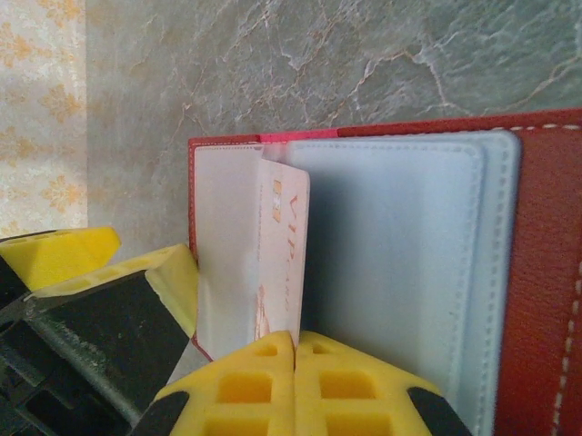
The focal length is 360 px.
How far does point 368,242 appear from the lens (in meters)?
0.082

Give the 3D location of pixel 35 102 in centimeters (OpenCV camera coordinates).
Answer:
(-39.1, -17.0, 53.0)

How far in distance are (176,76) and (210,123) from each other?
59 millimetres

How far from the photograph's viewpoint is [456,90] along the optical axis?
0.071 m

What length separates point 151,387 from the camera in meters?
0.132

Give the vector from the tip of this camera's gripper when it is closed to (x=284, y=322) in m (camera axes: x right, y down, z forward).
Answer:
(-0.003, -0.007, 0.000)

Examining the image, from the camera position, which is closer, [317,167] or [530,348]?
[530,348]

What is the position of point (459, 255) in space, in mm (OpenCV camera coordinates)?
(30, 7, 65)

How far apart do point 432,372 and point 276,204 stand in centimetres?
5.8

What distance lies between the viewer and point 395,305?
0.077 m

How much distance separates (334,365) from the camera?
0.237ft

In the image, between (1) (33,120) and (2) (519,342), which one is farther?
(1) (33,120)

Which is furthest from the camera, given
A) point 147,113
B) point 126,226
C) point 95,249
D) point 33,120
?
point 33,120

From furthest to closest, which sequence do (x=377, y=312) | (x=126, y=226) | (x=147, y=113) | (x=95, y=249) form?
(x=126, y=226) > (x=147, y=113) > (x=95, y=249) > (x=377, y=312)

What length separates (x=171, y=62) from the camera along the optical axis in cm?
21.2

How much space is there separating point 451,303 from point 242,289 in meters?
0.085

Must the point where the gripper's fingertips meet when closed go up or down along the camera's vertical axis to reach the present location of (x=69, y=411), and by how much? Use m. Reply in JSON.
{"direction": "down", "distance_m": 0.031}

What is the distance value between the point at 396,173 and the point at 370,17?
4.3 centimetres

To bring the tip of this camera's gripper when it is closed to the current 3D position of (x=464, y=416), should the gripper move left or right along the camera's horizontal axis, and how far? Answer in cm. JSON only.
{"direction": "right", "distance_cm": 3.2}

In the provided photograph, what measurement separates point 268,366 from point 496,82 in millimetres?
70

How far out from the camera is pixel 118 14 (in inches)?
13.07

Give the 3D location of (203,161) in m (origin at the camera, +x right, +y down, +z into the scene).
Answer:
(-0.041, -0.024, 0.159)

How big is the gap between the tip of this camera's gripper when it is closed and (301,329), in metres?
0.012

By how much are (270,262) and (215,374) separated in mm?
43

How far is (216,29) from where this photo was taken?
0.160m

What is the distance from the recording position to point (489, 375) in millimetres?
63

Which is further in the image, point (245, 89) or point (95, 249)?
point (95, 249)
